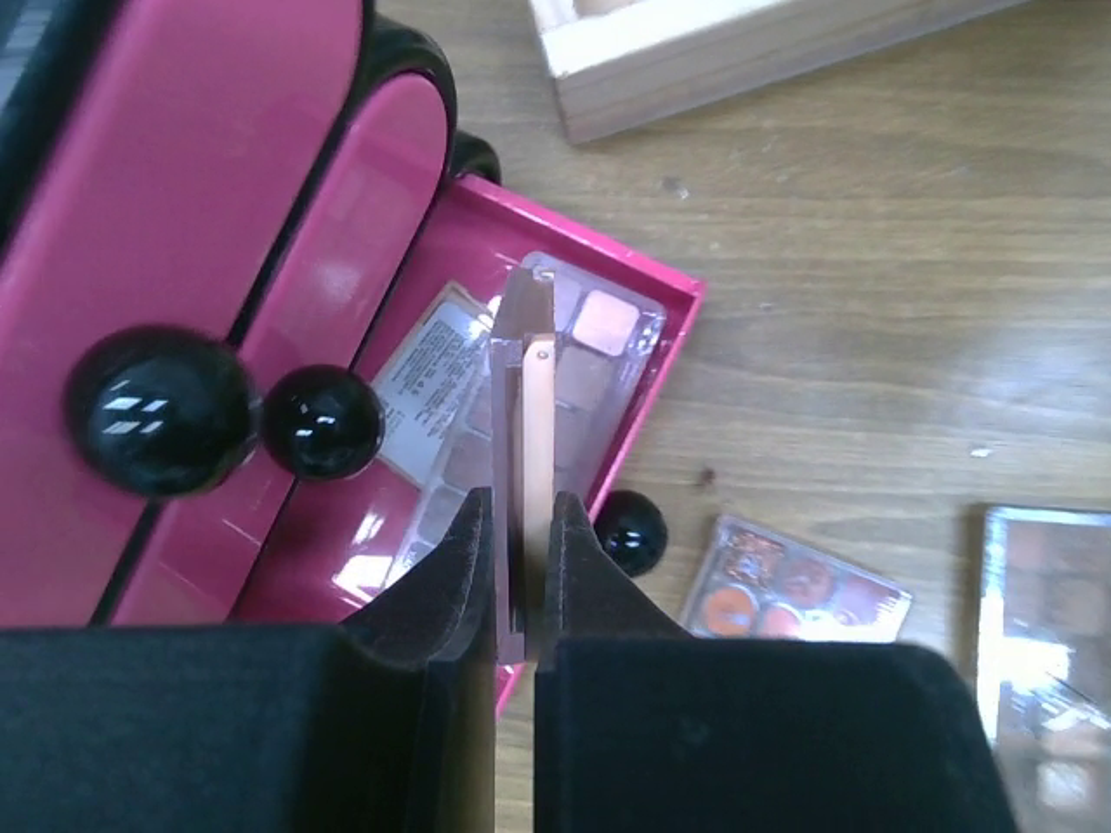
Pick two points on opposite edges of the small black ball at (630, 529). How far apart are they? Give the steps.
Real span ≈ 2.6 cm
Opposite edges: (604, 503), (658, 557)
Apparent span = √((658 - 604)² + (557 - 503)²) = 76 px
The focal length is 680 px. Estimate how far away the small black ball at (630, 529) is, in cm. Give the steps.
Distance = focal length × real span / apparent span = 680 × 2.6 / 76 = 23.3 cm
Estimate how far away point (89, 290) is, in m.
0.105
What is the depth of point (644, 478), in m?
0.256
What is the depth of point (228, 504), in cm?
17.2
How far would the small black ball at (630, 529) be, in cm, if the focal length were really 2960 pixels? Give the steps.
Distance = focal length × real span / apparent span = 2960 × 2.6 / 76 = 101.3 cm
